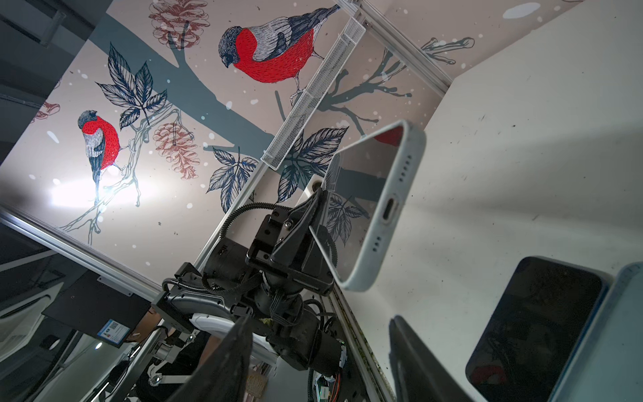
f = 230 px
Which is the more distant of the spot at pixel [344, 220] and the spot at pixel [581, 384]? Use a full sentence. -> Between the spot at pixel [581, 384] and the spot at pixel [344, 220], the one that lies farther from the camera is the spot at pixel [581, 384].
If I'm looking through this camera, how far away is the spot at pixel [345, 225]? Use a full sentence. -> The spot at pixel [345, 225] is at a depth of 12.2 cm.
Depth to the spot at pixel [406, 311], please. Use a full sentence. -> Judging by eye, the spot at pixel [406, 311] is 38.1 cm from the camera.
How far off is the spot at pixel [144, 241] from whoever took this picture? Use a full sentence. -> The distance from the camera to the spot at pixel [144, 241] is 67.6 cm.
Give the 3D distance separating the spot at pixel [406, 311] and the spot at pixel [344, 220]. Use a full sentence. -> A straight line from the spot at pixel [406, 311] to the spot at pixel [344, 220] would be 33.1 cm long.
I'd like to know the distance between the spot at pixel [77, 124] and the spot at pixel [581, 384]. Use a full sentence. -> From the spot at pixel [77, 124] to the spot at pixel [581, 384] it is 105.1 cm.
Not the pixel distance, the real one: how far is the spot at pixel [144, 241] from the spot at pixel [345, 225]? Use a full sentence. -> The actual distance between the spot at pixel [144, 241] and the spot at pixel [345, 225] is close to 78.2 cm.
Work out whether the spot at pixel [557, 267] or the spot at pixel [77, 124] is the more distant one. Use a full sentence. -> Depth comparison of the spot at pixel [557, 267] and the spot at pixel [77, 124]: the farther is the spot at pixel [77, 124].
